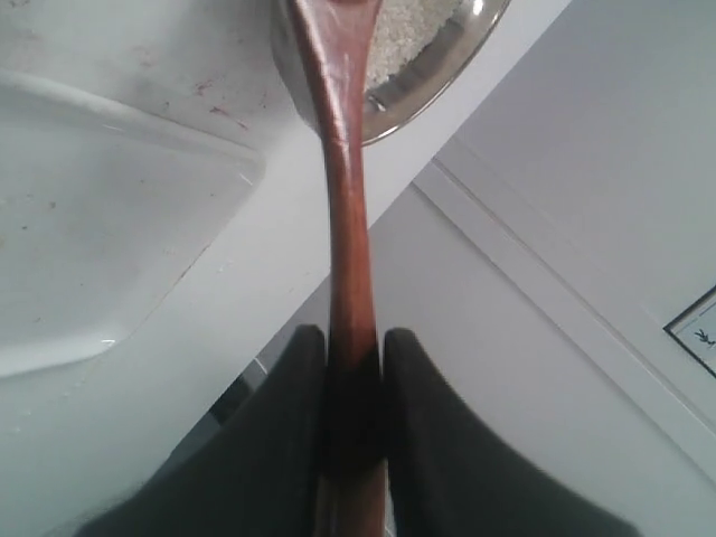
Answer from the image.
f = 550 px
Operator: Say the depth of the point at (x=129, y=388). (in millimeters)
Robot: ~478mm.
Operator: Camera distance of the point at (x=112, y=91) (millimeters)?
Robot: ~251mm.
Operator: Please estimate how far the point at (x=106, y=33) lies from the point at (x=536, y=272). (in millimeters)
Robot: ~938mm.
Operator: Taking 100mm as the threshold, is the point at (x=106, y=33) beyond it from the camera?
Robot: Yep.
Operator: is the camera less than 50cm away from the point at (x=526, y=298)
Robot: Nope.
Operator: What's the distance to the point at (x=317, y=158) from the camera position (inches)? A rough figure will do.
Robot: ~17in.
